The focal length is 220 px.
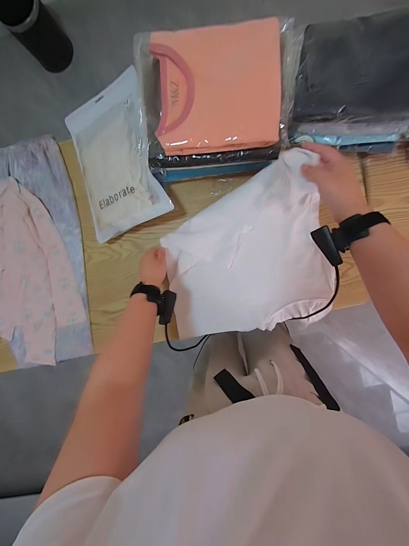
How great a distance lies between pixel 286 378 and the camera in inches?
16.70

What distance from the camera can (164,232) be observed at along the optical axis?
591 millimetres

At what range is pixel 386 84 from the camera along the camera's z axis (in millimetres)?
375

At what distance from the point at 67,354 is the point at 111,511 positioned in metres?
0.565

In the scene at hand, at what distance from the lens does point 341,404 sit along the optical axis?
128.8cm

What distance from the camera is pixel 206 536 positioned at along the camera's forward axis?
0.148 m

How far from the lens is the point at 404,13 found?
368mm

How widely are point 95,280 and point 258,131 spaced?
532mm

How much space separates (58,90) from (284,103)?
178.5cm

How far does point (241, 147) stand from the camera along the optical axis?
0.427m

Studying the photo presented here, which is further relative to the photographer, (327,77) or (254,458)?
(327,77)

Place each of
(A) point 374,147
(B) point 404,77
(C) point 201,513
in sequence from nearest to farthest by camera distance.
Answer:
(C) point 201,513 → (B) point 404,77 → (A) point 374,147

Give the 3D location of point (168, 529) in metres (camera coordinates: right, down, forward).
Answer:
(-0.025, 0.181, 0.155)

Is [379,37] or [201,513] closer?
[201,513]

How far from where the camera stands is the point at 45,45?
1.282 metres

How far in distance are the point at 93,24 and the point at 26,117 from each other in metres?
0.744

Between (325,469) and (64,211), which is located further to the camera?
(64,211)

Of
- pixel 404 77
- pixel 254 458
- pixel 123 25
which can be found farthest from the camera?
pixel 123 25

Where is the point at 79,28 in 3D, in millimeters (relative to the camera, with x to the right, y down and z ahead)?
(-796, -1550, 1389)

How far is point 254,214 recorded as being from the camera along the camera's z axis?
52.7 cm

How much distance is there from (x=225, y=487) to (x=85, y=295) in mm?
582

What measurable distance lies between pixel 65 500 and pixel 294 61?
69.9 cm

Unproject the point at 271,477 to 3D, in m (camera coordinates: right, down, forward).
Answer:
(0.053, 0.161, 0.172)
